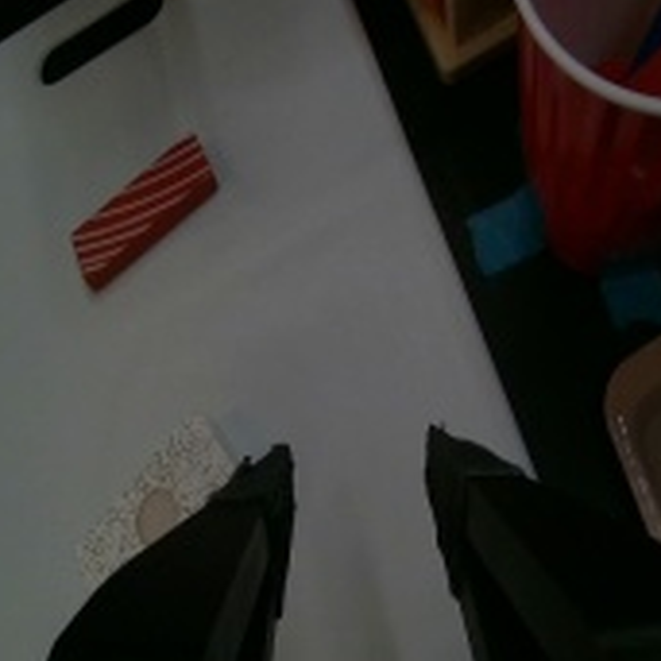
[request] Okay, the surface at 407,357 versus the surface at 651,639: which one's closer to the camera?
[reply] the surface at 651,639
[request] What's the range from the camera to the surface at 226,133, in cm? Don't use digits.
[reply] thirty-one centimetres
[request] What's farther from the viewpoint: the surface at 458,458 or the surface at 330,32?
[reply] the surface at 330,32
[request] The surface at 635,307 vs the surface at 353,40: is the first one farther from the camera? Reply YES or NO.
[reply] NO
